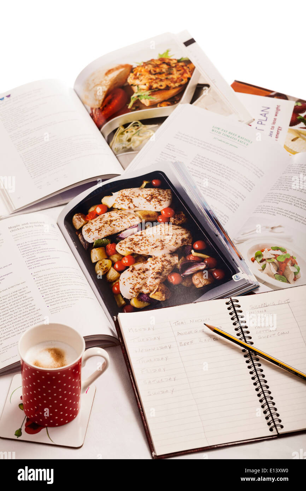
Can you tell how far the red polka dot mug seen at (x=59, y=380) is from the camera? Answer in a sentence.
The range from the camera to the red polka dot mug seen at (x=59, y=380) is 60.3 cm.
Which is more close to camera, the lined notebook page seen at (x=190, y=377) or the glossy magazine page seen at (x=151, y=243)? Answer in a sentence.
Weighing the lined notebook page seen at (x=190, y=377) against the glossy magazine page seen at (x=151, y=243) for camera distance, the nearer is the lined notebook page.
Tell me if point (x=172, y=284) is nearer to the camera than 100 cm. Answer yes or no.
Yes.
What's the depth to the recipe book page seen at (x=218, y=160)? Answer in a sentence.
The recipe book page seen at (x=218, y=160) lies at roughly 88.9 cm from the camera.
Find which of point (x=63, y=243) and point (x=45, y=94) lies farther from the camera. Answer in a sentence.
Seen from the camera, of point (x=63, y=243) and point (x=45, y=94) the further one is point (x=45, y=94).
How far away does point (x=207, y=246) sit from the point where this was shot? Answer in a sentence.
The photo places point (x=207, y=246) at a depth of 77.0 cm.
